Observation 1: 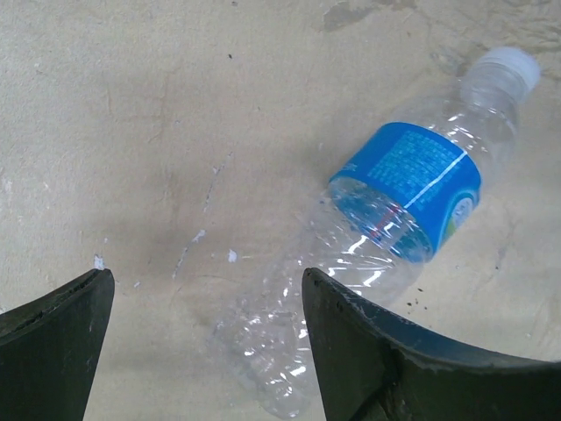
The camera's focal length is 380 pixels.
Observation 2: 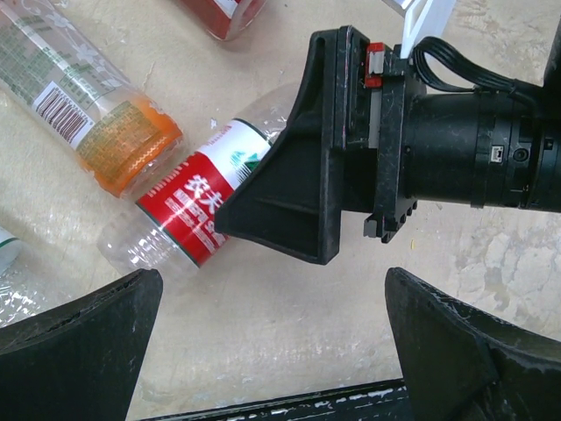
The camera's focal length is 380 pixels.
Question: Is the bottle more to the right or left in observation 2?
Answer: left

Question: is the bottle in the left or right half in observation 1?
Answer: right

